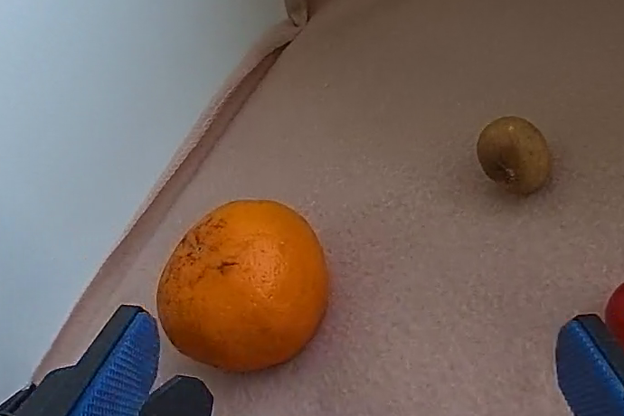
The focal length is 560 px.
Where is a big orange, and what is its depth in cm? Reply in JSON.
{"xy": [245, 282], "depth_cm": 19.4}
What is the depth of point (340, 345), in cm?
21.1
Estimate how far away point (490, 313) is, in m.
0.188
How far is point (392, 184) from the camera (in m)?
0.243
